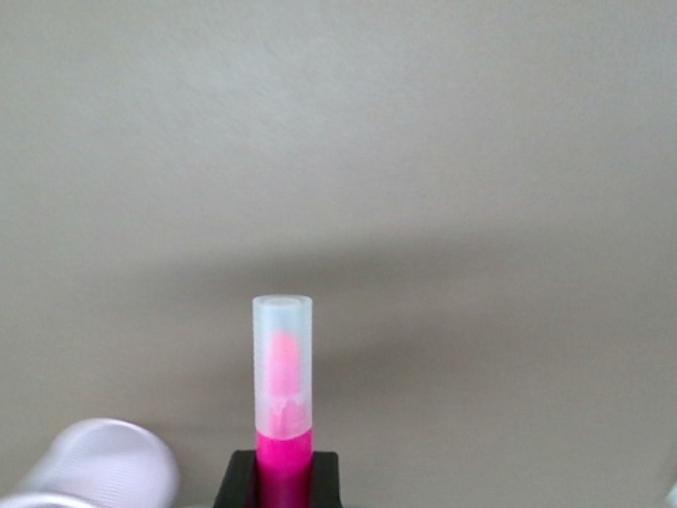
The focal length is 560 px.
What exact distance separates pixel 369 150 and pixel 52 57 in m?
0.20

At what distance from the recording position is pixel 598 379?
38.1 cm

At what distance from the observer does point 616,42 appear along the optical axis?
1.138ft

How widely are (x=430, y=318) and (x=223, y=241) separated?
143 millimetres

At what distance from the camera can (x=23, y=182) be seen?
33.4cm

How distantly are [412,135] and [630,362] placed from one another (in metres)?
0.21

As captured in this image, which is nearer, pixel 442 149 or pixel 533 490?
pixel 442 149

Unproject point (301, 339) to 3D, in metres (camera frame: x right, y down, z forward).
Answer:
(-0.010, 0.022, 0.142)

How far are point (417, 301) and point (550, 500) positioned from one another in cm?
17.8

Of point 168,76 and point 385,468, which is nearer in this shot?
point 168,76

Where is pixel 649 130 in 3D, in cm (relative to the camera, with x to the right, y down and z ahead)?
(19.5, -7.7, 35.7)

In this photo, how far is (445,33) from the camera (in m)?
0.34

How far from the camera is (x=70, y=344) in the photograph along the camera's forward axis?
35.2cm

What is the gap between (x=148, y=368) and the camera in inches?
14.09

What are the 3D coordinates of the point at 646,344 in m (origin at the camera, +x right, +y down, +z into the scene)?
(0.208, 0.061, 0.379)

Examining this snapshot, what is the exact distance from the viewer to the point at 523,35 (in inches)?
13.47

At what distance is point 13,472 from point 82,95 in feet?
0.84

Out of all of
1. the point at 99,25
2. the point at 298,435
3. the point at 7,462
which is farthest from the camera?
the point at 7,462

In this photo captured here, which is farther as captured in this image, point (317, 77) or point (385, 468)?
point (385, 468)

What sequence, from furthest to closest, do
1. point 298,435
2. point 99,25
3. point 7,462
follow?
point 7,462
point 99,25
point 298,435

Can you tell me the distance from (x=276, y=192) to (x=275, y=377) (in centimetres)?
21.9

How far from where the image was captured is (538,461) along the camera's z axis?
15.24 inches

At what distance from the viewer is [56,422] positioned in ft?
1.18
